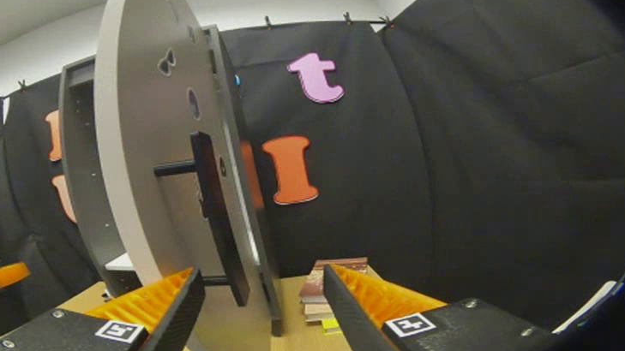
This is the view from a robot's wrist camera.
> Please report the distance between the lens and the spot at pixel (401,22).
around 115.3 centimetres
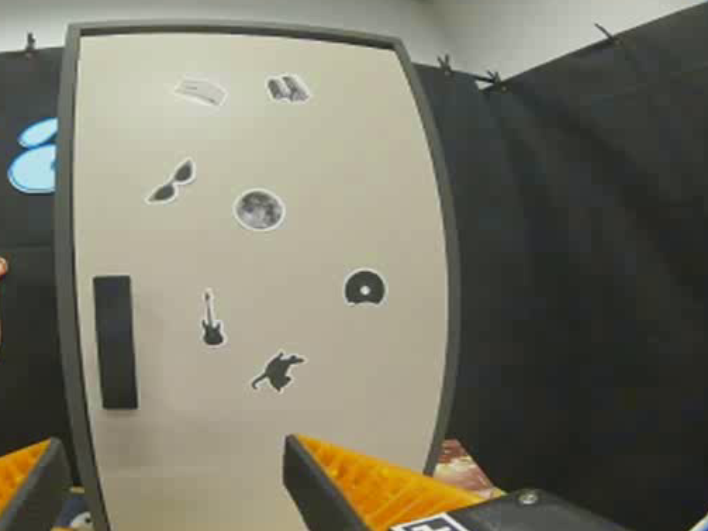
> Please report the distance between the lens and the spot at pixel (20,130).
around 74.8 centimetres
